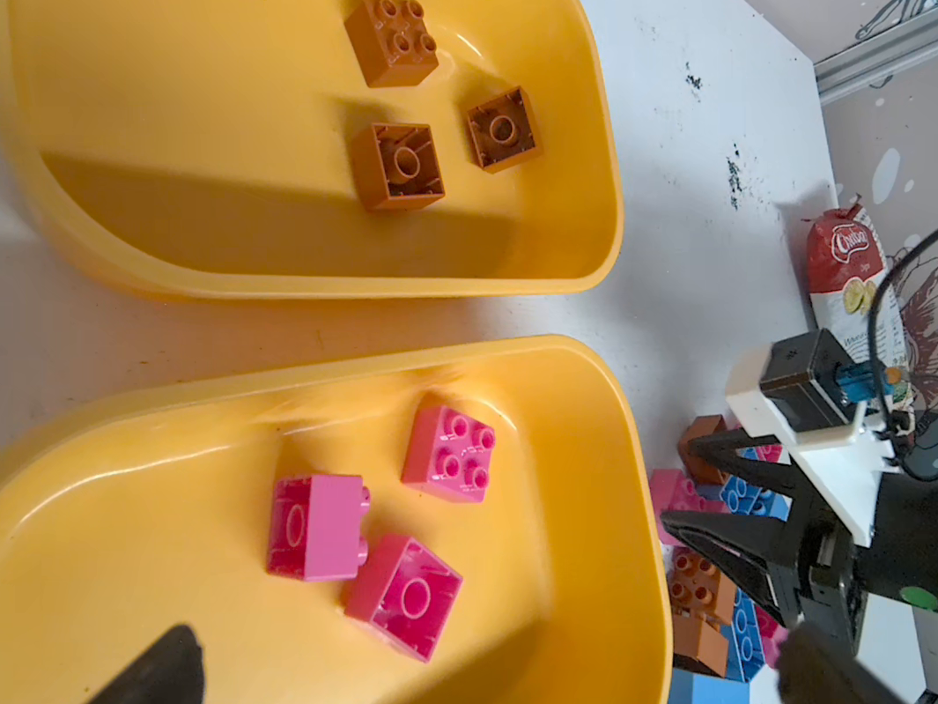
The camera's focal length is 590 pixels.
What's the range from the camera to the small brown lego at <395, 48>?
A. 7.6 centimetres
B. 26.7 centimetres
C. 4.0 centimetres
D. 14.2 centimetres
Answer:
B. 26.7 centimetres
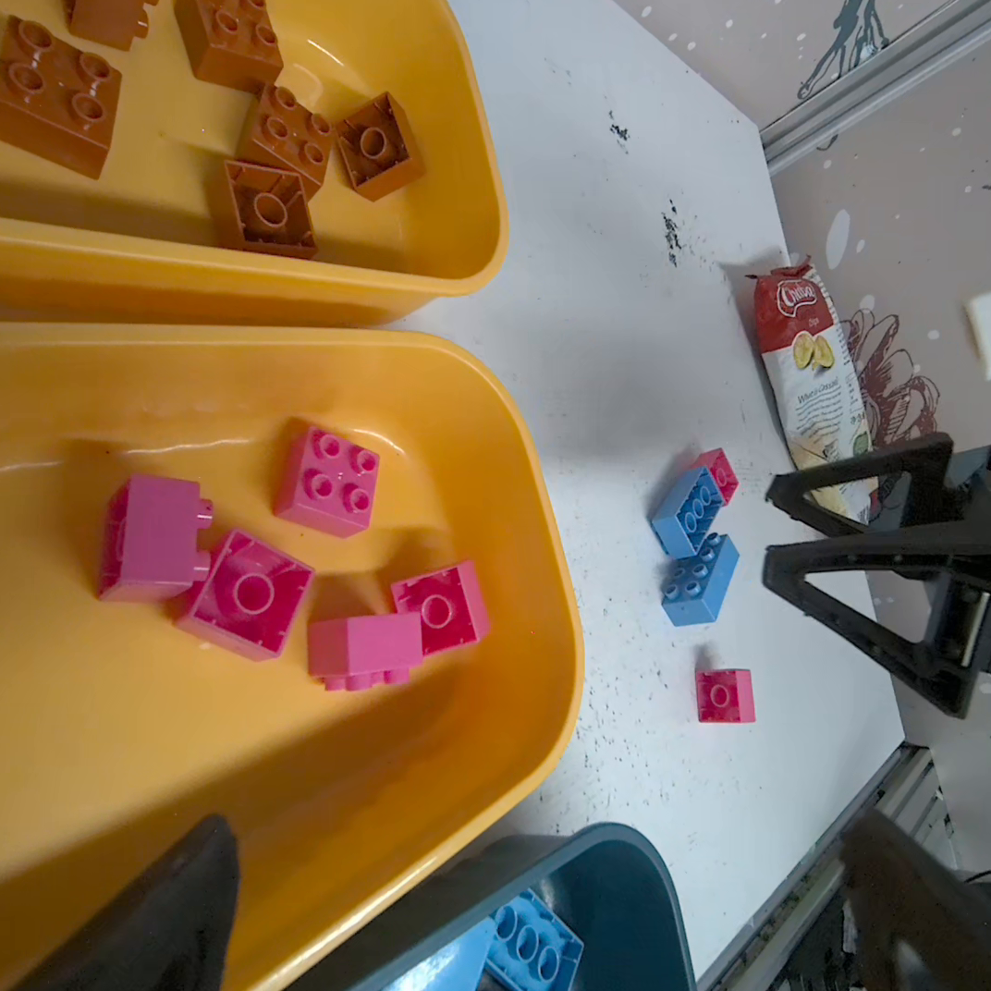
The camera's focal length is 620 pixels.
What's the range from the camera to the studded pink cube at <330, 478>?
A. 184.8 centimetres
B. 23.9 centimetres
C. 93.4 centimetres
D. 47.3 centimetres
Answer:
B. 23.9 centimetres
